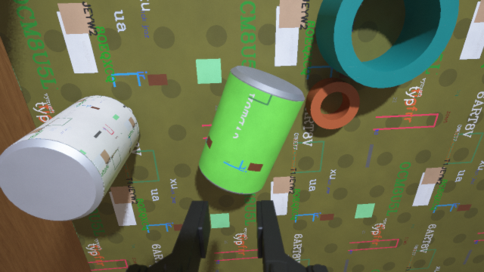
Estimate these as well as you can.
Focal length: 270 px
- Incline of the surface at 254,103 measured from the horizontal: 20°
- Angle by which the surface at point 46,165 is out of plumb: 90°
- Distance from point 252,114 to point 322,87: 96 mm
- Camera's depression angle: 64°
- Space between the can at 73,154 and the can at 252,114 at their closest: 69 mm
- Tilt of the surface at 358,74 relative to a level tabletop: 0°
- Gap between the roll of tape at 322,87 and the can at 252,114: 22 mm
